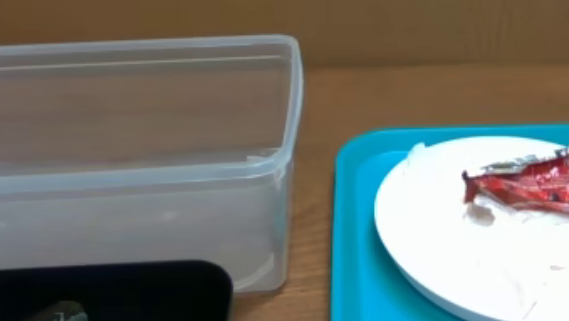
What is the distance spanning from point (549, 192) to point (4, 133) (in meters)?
0.405

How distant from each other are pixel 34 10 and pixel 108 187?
45.0 centimetres

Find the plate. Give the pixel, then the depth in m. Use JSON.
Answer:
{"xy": [489, 263], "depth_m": 0.324}

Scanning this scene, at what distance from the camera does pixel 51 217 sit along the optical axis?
0.281 m

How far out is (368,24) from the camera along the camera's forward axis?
0.585 meters

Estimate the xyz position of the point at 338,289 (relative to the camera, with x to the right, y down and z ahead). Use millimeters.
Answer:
(32, 73, 312)

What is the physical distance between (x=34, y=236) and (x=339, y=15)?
0.399m

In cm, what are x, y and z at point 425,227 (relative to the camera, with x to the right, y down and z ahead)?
(9.4, 4.5, 35.5)

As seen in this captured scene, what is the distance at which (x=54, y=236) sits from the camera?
28.8 cm

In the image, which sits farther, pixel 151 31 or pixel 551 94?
pixel 151 31

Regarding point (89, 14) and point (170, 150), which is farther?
point (89, 14)

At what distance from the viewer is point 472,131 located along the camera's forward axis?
433mm

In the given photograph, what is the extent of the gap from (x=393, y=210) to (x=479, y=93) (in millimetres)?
231

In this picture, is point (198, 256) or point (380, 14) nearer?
point (198, 256)

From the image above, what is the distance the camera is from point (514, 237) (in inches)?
13.35

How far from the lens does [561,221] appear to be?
32.3cm

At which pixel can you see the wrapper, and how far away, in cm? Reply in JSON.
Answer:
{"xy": [564, 178], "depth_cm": 32.5}

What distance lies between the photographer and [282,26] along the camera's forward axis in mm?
600

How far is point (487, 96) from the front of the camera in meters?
0.522
